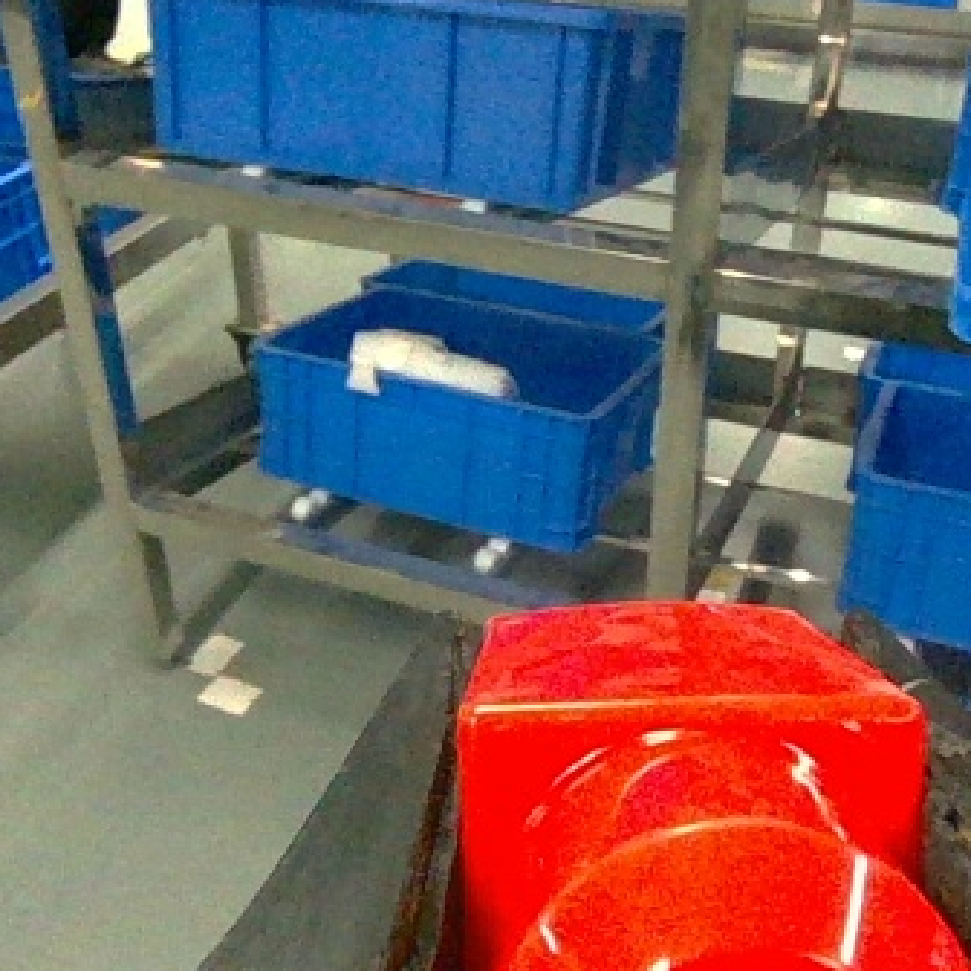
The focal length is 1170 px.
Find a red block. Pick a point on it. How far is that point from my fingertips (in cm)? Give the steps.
Where the fingertips would meet: at (656, 660), depth ≈ 10.1 cm
Red block: at (700, 833), depth ≈ 6.9 cm
Forward = object depth - fingertip depth = 6.9 - 10.1 = -3.2 cm
Right of the fingertips ≈ 0.0 cm
Down from the fingertips ≈ 0.3 cm
Distance = sqrt(forward^2 + right^2 + down^2) = sqrt((-3.2)^2 + 0.0^2 + 0.3^2) = 3.2 cm
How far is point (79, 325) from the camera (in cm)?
123.6
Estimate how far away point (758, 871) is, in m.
0.067
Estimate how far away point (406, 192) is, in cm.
108.1
